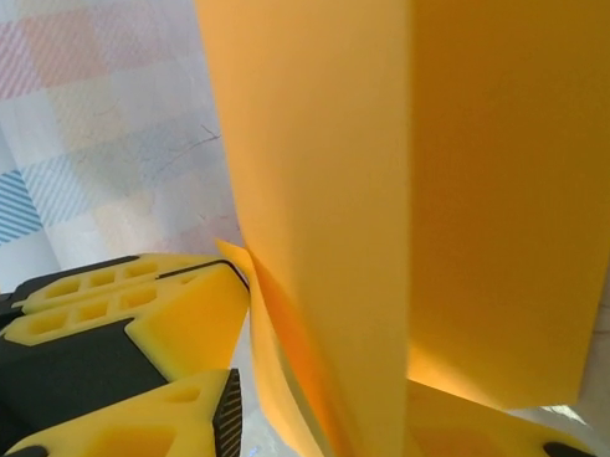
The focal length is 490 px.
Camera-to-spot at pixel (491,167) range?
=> Close to 2.8 inches.
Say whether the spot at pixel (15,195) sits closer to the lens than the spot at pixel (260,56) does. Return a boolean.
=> False
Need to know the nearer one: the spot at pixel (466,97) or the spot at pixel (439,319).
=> the spot at pixel (466,97)
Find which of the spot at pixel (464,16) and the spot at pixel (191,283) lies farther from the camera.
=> The spot at pixel (191,283) is further.
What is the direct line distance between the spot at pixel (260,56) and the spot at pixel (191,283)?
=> Just about 2.6 inches.
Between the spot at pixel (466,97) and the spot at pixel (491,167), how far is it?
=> Somewhere around 0.4 inches.
